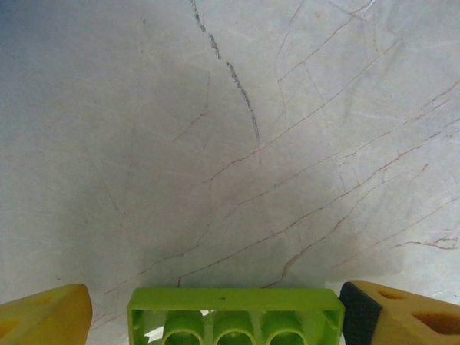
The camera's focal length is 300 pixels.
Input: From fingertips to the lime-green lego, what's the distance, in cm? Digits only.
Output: 0.9
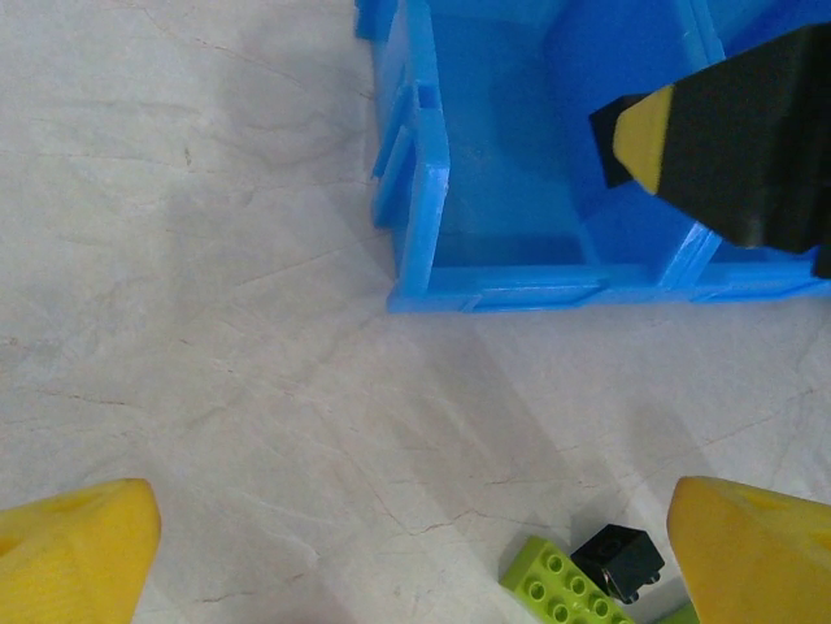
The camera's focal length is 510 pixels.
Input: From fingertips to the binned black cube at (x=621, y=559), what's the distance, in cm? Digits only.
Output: 21.0
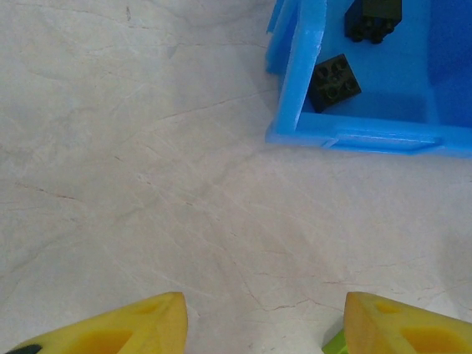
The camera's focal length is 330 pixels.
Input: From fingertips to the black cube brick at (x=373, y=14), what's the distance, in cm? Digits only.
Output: 22.7
